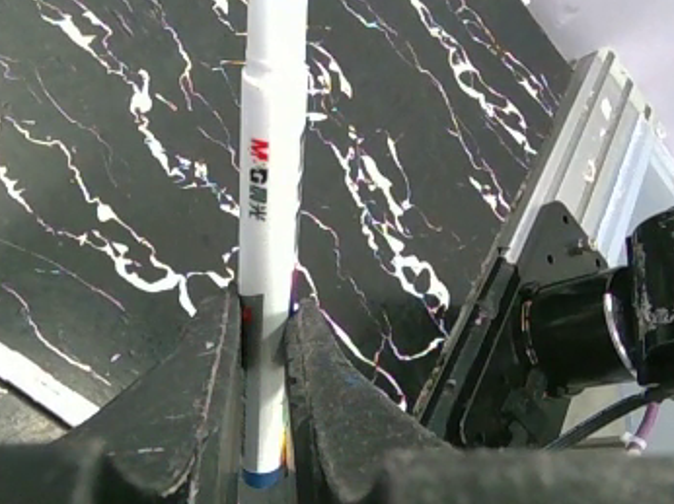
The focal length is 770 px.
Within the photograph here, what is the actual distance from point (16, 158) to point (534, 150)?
1.177 feet

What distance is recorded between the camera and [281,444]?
16.0 cm

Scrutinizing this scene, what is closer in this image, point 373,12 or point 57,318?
point 57,318

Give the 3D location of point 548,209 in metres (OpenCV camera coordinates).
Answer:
(0.135, -0.028, 0.503)

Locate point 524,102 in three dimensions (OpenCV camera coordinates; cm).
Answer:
(13.0, -10.4, 53.9)

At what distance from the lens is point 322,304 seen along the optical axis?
1.190 ft

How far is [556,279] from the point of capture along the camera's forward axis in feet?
1.59

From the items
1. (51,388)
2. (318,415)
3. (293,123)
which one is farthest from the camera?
(51,388)

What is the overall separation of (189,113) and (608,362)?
249 mm

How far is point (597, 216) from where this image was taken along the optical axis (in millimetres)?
558

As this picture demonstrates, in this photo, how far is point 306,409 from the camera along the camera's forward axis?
9.4cm

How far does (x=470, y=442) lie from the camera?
1.281 feet

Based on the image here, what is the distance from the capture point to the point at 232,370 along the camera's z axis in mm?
121

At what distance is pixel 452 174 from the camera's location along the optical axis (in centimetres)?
46.0

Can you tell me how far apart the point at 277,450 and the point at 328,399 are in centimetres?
6.9

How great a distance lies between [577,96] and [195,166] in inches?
14.31

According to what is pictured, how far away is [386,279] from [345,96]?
10.1 centimetres

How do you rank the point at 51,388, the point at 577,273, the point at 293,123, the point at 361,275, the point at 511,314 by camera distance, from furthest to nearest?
1. the point at 577,273
2. the point at 511,314
3. the point at 361,275
4. the point at 51,388
5. the point at 293,123

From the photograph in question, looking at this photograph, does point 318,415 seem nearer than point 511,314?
Yes

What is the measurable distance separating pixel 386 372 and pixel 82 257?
6.41 inches

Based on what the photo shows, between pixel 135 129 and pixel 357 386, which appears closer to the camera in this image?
pixel 357 386

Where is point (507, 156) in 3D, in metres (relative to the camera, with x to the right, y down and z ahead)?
(0.110, -0.062, 0.504)

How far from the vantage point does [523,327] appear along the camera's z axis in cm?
44.2
